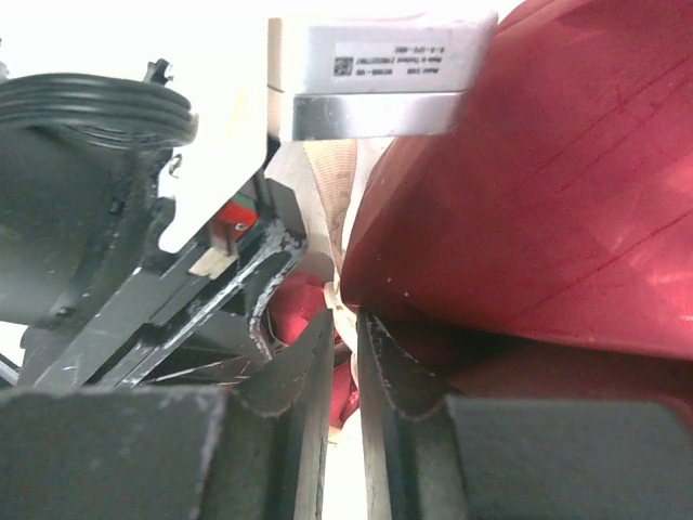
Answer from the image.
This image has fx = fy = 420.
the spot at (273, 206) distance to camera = 9.9 cm
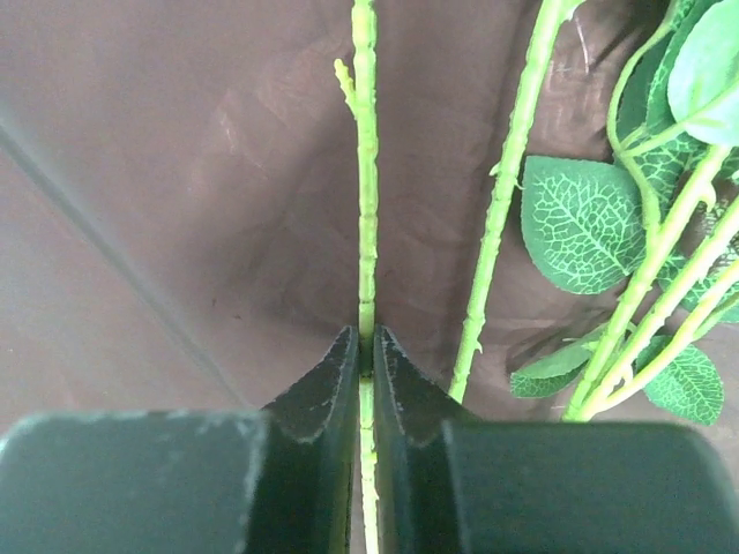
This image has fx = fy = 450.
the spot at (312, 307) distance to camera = 15.1 cm
